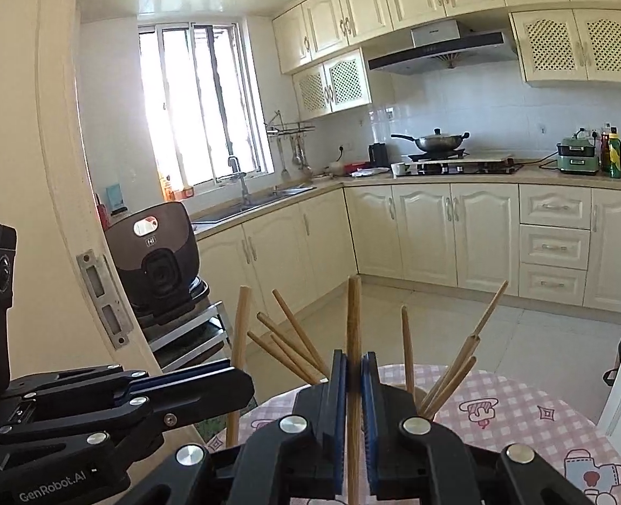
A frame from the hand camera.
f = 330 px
Q1. Please report the distance between the lens and the spot at pixel (175, 254). Report lengths in mm.
A1. 882

Q2. Depth estimate for the spot at pixel (164, 419), please. Report lengths in mm.
A2. 103

Q3. camera to the spot at pixel (374, 227) distance pls
Report lengths in mm.
A3. 2229

Q4. between the spot at pixel (166, 391) and the spot at pixel (511, 86) which is further from camera
A4. spot at pixel (511, 86)

